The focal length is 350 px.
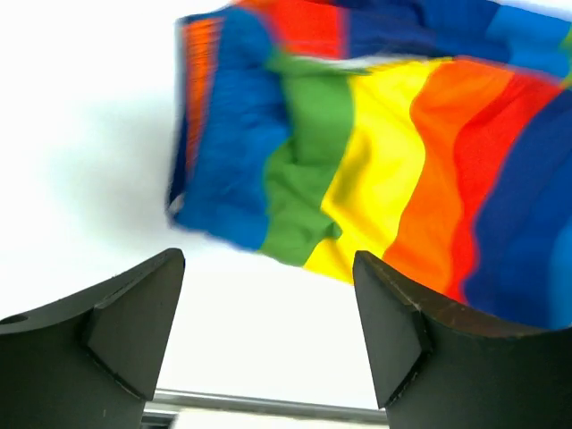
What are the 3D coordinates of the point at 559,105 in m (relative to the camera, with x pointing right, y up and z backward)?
(0.246, 0.098, -0.303)

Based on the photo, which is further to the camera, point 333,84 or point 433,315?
point 333,84

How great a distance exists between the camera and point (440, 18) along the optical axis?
25.6 cm

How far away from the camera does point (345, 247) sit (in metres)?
0.305

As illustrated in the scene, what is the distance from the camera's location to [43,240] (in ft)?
0.957

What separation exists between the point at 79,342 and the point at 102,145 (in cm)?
23.0

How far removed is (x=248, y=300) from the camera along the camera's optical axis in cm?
35.9

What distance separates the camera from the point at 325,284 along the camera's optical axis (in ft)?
1.216

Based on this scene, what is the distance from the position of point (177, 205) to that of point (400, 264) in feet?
0.673

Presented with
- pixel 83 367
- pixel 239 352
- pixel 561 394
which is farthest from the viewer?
pixel 239 352

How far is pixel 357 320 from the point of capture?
0.408m

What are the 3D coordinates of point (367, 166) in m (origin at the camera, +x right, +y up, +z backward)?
(0.062, 0.036, -0.250)

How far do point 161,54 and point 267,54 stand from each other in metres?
0.082

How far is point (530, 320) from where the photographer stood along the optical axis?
39.5 cm

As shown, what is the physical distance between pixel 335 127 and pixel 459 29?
13.3 cm

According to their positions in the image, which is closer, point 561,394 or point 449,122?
point 561,394

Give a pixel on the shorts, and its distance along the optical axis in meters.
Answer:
(375,152), 0.245 meters

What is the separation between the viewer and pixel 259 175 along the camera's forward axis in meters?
0.250
